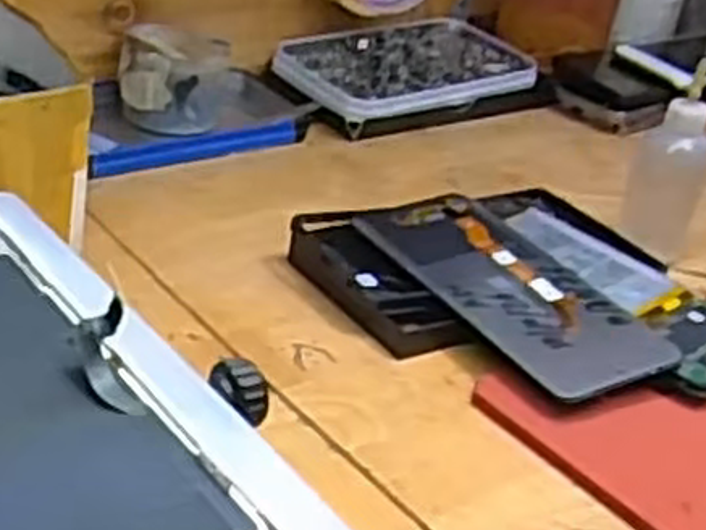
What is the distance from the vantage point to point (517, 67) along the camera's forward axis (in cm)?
81.2

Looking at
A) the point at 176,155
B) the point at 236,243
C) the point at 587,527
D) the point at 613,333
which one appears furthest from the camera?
the point at 176,155

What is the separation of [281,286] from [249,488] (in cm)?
33.8

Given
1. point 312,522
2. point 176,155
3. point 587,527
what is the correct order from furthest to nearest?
point 176,155 → point 587,527 → point 312,522

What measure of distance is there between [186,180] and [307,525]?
44.4 cm

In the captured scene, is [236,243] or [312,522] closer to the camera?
[312,522]

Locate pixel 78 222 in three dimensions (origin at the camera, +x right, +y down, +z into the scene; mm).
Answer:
(-128, -20, 536)

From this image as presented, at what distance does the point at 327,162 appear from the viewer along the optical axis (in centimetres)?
69.6

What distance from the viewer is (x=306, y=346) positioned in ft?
1.734

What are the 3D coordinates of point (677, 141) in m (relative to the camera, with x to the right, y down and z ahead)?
(0.163, -0.062, 0.624)

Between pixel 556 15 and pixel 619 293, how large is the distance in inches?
13.40

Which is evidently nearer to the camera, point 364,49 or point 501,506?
point 501,506

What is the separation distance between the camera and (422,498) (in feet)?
1.487

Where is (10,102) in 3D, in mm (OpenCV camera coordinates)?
(-144, -69, 484)

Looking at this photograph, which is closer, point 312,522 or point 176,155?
point 312,522

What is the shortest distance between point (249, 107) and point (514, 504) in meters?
0.388

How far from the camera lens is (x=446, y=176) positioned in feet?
2.312

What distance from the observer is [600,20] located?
84.2cm

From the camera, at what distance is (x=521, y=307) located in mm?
543

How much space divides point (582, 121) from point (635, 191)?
17.5cm

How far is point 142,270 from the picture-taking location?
0.560 metres

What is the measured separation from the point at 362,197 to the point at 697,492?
0.263 m

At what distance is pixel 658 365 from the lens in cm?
52.5
